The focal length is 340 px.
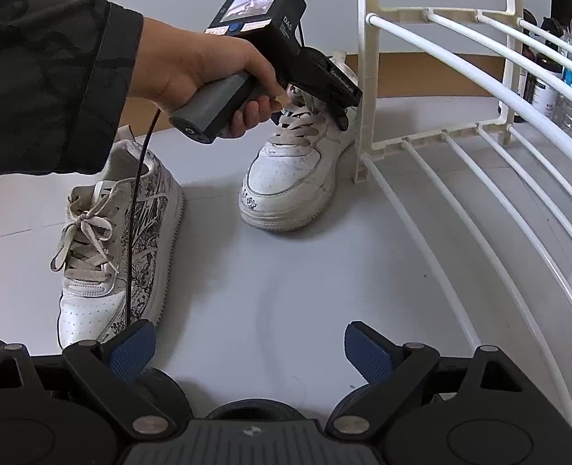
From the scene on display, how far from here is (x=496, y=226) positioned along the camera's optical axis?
349 millimetres

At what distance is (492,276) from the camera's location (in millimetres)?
309

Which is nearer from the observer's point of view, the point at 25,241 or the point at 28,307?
the point at 28,307

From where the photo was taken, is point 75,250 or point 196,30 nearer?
point 75,250

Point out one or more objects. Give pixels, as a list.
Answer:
- white wire shoe rack [486, 190]

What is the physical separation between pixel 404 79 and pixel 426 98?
57mm

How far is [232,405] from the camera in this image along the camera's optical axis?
0.712ft

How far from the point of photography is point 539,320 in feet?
0.878

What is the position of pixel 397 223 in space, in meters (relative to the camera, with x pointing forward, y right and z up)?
(0.377, 0.127, 0.011)

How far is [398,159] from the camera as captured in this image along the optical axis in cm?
44.3

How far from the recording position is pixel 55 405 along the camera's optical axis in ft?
0.170

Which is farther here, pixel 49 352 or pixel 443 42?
pixel 443 42

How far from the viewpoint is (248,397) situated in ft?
0.891

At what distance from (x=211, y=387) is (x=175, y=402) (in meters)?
0.040

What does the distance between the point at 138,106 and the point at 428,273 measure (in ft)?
1.811

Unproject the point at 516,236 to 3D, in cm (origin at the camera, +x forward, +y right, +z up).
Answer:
(33.6, 27.1, -0.1)

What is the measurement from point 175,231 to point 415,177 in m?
0.311

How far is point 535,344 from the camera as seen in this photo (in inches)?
9.95
